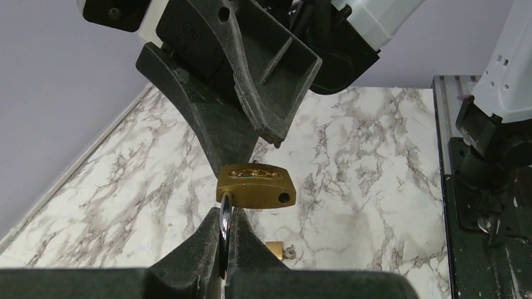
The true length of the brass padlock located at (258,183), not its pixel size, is 36 mm.
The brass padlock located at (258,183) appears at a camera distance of 142 mm.
